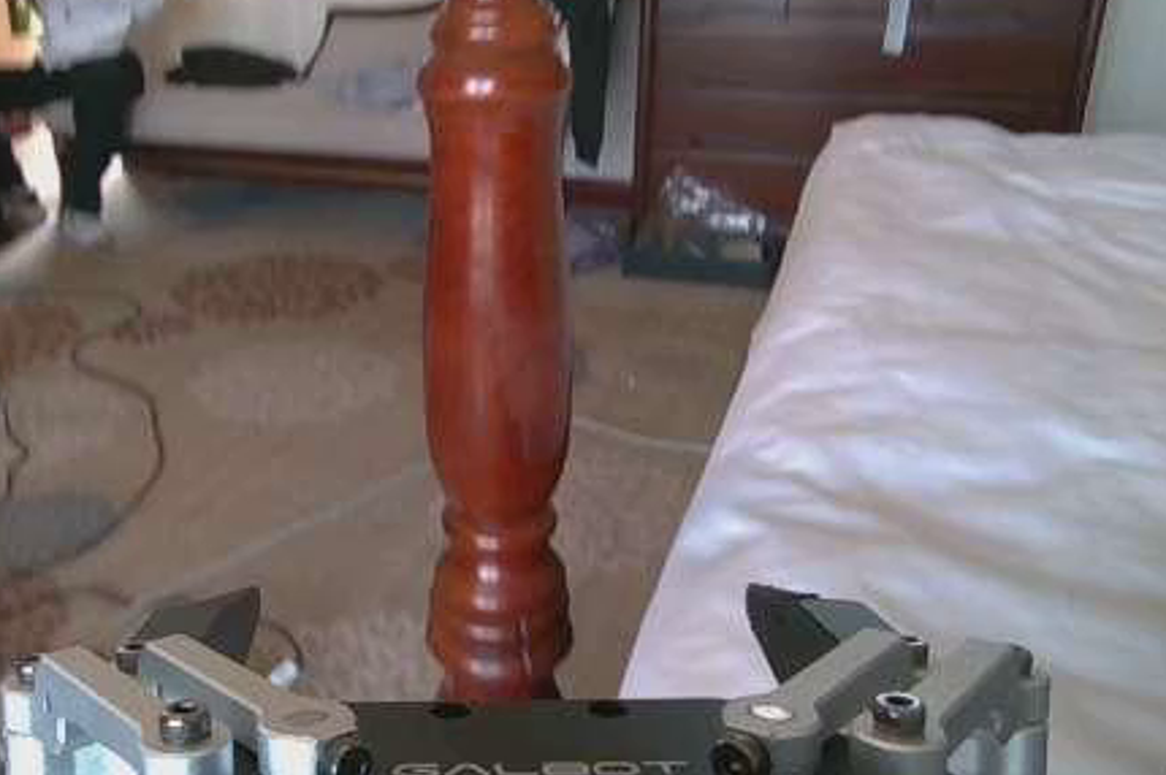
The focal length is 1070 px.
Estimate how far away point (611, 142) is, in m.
3.294
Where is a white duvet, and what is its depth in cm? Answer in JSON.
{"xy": [1026, 378], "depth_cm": 68.4}
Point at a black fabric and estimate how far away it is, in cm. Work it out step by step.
Position in the image: (212, 66)
Endpoints: (177, 66), (291, 66)
Span in the image = 291 - 177 = 114 px
Actual span ≈ 41.1 cm
Distance from the camera = focal length · actual span / span in the image = 1070 · 41.1 / 114 = 385.8 cm
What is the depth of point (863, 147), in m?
1.402
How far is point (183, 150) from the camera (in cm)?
353.6
